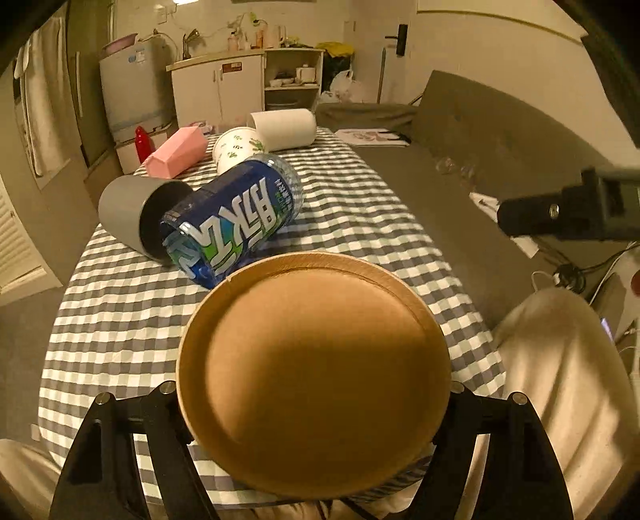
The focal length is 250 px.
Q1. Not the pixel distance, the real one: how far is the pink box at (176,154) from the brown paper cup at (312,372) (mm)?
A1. Around 336 millimeters, point to point.

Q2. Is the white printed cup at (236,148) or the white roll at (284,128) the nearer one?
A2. The closer one is the white printed cup.

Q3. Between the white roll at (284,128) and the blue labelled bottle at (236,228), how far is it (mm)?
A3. 257 millimeters

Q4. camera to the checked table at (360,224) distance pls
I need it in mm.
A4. It's 234 millimeters away.

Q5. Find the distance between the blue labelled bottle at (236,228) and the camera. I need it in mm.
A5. It's 153 millimeters away.

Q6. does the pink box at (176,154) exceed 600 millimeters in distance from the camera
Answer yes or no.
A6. no

